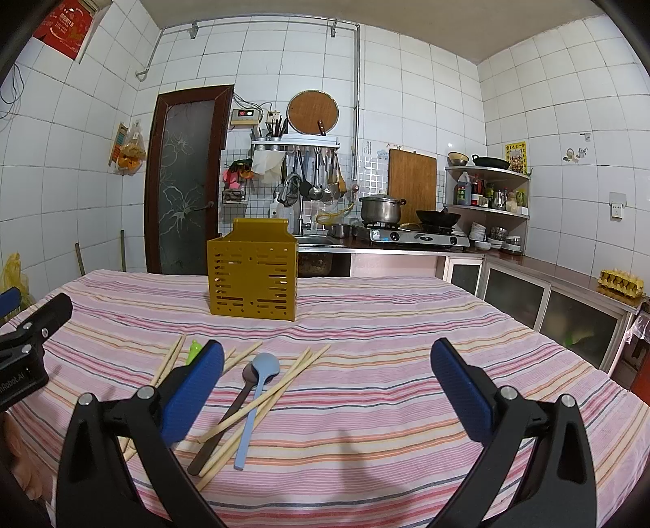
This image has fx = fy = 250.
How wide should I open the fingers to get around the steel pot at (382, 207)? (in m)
The steel pot at (382, 207): about 0.229 m.

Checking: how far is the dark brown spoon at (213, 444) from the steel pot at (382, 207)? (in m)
About 1.390 m apart.

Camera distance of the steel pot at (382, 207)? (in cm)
I'd say 138.4 cm.

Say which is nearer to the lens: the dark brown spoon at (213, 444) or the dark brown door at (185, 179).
It looks like the dark brown spoon is nearer.

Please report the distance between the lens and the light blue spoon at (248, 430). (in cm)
About 17.0 cm.

